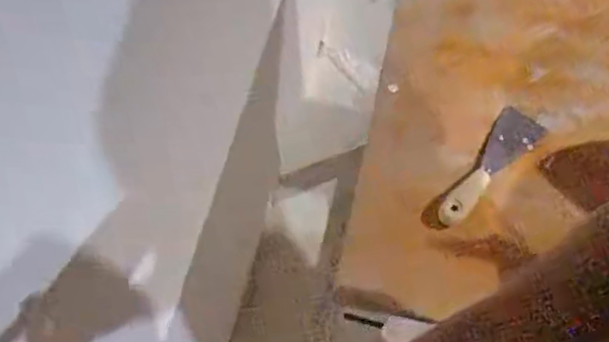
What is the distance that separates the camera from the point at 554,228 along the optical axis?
67.5 cm

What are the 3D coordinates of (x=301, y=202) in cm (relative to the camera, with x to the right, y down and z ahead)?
(-0.8, 8.3, 162.7)

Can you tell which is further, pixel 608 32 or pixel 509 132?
pixel 608 32

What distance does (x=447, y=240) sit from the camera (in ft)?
2.33

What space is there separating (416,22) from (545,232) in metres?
0.39

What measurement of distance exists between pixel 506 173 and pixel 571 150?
0.10 meters

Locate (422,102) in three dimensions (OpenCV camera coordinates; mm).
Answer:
(200, -116, 1019)

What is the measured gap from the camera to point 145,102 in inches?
34.49

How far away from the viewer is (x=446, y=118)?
1023 millimetres

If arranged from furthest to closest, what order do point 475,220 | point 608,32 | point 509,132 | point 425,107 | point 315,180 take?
1. point 315,180
2. point 425,107
3. point 608,32
4. point 509,132
5. point 475,220

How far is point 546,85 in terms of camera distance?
85.6 cm

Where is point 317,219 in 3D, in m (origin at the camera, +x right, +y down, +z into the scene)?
(0.035, 0.127, 1.599)

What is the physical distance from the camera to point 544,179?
71.3 cm

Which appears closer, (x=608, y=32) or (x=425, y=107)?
(x=608, y=32)

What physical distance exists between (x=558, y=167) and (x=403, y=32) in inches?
12.56

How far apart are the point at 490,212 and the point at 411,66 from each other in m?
0.36

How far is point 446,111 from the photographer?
101.8cm

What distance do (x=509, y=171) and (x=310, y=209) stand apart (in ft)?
2.96

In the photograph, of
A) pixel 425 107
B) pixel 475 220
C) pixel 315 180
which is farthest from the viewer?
pixel 315 180

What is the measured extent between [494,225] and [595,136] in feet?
0.72

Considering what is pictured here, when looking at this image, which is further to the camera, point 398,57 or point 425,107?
point 425,107

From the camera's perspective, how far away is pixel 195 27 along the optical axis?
75.7 centimetres

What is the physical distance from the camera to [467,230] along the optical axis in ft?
2.28
